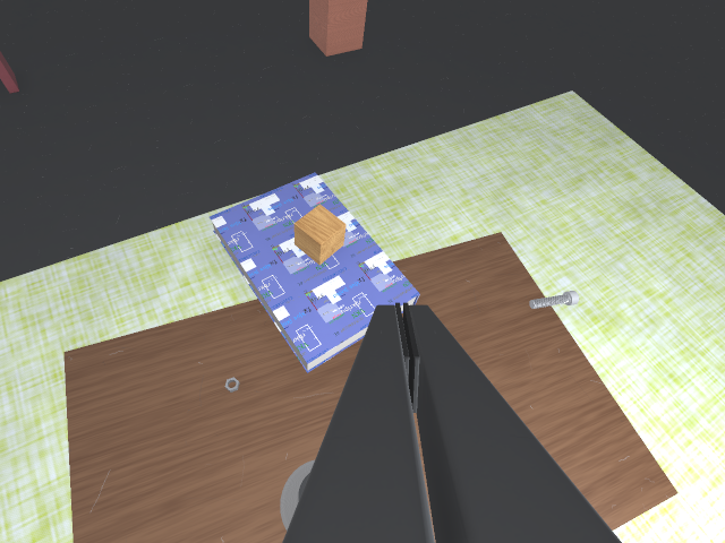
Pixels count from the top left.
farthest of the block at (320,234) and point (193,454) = block at (320,234)
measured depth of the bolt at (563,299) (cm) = 55.4
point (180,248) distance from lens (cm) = 54.6
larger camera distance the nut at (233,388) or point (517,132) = point (517,132)
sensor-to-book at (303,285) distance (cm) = 50.3
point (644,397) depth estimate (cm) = 51.0
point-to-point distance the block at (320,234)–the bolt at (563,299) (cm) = 32.5
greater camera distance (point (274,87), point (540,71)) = point (540,71)
